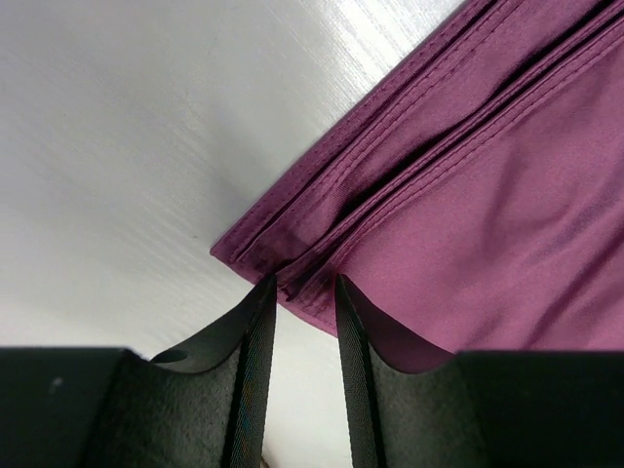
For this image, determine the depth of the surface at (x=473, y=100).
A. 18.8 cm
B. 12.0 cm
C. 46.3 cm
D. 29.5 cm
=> B.
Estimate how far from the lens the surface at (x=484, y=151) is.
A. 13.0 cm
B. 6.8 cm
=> A.
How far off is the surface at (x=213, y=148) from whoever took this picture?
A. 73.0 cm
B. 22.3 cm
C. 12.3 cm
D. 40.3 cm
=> C.
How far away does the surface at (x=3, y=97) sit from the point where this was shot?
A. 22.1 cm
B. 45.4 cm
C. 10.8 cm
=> C.
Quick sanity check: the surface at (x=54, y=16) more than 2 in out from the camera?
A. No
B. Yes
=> B.
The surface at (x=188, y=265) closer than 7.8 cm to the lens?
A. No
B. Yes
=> A.
